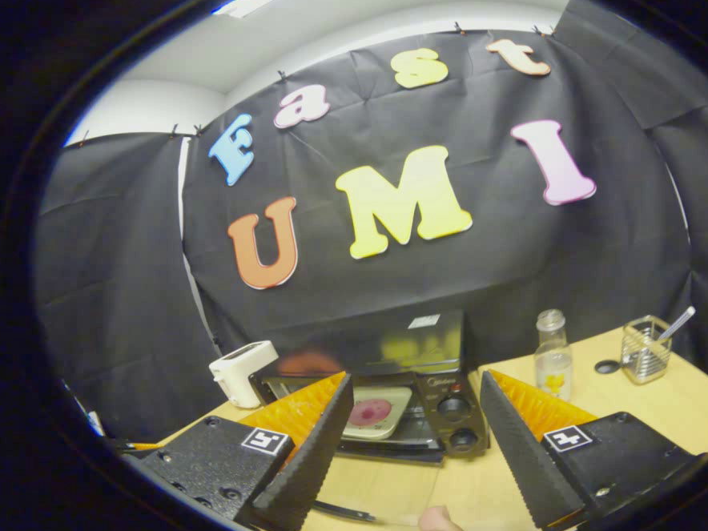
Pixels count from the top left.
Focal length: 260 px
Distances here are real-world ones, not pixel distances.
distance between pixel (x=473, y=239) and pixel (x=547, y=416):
62.3 centimetres
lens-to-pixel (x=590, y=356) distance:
34.6 centimetres
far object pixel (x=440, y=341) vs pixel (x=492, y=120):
pixel (x=492, y=120)
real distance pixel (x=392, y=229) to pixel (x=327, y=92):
70.9 centimetres
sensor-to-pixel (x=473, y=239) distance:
62.2 centimetres
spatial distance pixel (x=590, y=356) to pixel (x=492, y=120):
78.4 centimetres
